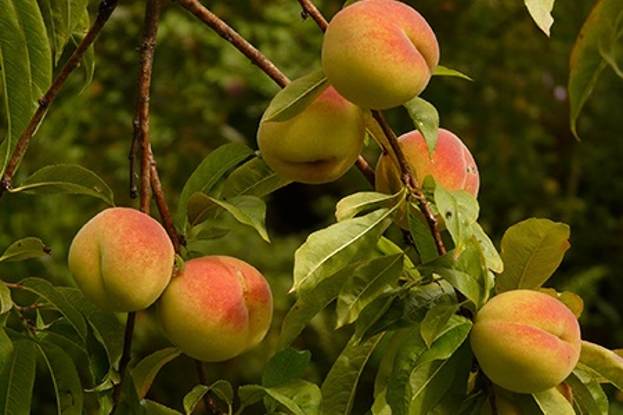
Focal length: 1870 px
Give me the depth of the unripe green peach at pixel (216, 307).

approximately 40.9 inches

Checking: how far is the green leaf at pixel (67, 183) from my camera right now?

approximately 43.1 inches

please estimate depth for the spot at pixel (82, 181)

approximately 43.2 inches

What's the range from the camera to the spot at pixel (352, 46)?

approximately 38.7 inches

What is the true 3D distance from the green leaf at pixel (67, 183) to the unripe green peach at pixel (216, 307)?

approximately 5.0 inches

